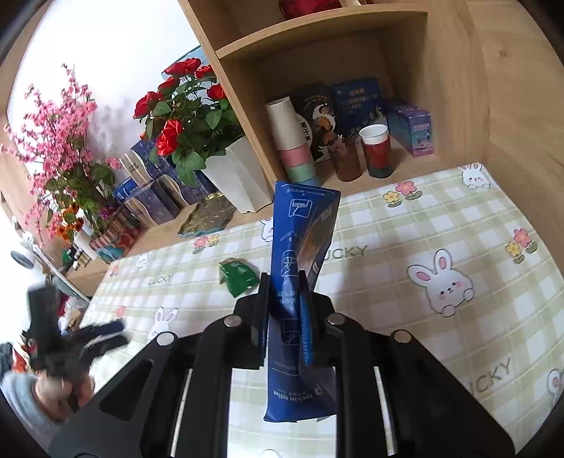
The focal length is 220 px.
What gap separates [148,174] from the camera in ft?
2.258

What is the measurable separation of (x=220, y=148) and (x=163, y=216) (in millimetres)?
494

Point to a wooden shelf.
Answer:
(316, 35)

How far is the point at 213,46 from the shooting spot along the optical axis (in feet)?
0.890

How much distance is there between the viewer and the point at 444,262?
230 mm

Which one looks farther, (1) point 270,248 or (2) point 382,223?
(1) point 270,248

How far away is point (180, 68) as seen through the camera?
0.319 meters

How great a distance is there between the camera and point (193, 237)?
583 millimetres

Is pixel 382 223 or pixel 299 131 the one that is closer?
pixel 382 223

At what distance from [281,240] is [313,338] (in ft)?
0.179

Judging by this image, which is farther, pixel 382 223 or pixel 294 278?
pixel 382 223

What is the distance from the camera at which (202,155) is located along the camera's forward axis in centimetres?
38.9

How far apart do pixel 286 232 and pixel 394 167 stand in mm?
470

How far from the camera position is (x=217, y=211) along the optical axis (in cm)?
64.7

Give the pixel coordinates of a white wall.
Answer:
[116, 46]

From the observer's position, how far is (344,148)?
18.26 inches

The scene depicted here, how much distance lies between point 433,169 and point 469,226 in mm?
218

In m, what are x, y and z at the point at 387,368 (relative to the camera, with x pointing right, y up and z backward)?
(0.036, -0.050, -0.057)

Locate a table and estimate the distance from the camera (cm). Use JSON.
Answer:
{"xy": [458, 226], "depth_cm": 25.6}

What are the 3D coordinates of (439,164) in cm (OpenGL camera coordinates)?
(37.9, 14.9, -41.0)
